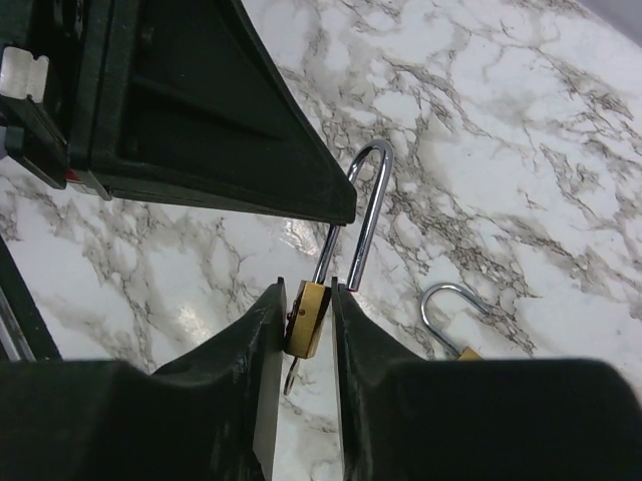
what is distance of the small brass padlock near [311, 305] to the camera
Give it in centimetres. Roughly is fine.
13
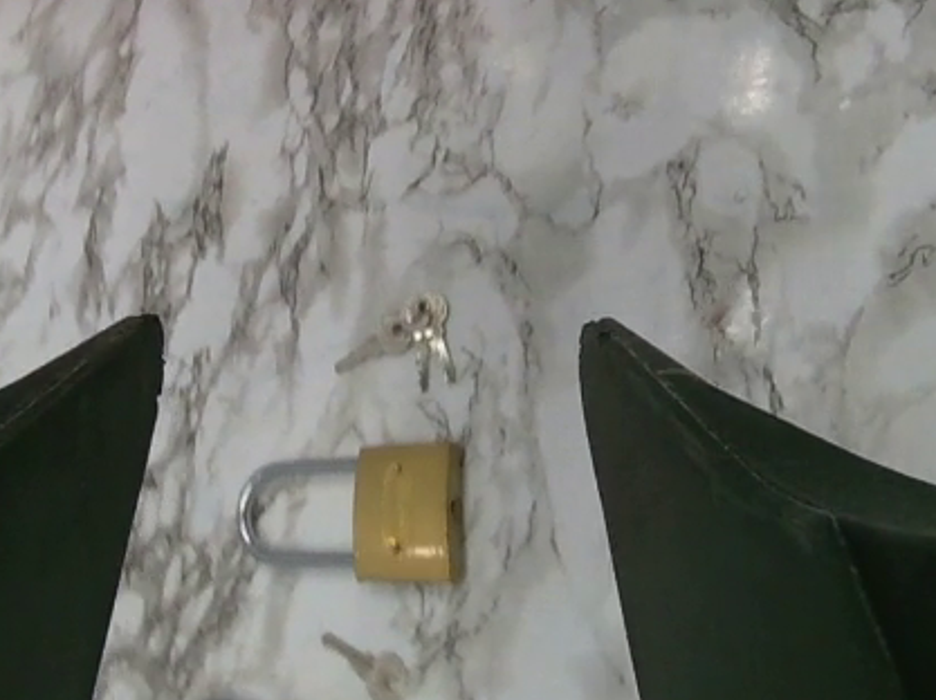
what is distance of the padlock near [409, 526] to the camera
Give it in centimetres. Roughly is fine.
36
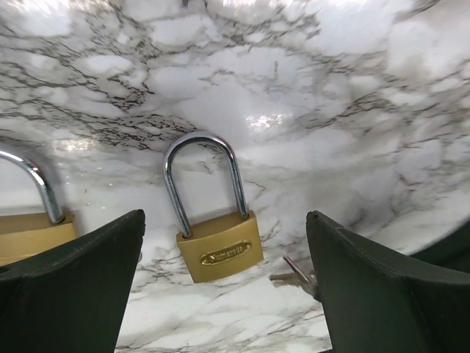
what is distance of the brass padlock near [219, 246] to the camera
Give it in centimetres. Roughly is fine.
20
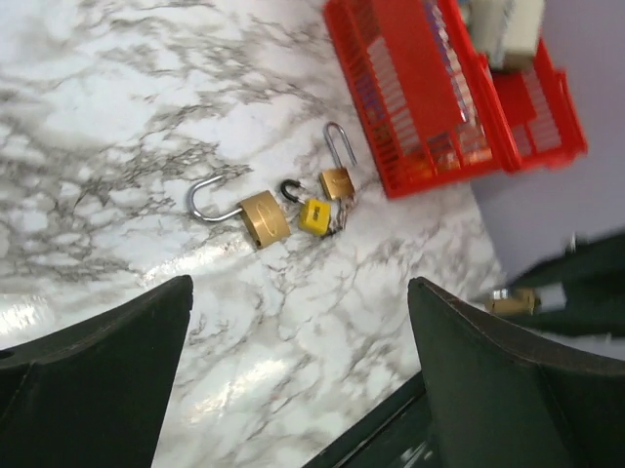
what is distance of the small brass padlock near [261, 212] to the camera
Give it in centimetres. Roughly is fine.
49
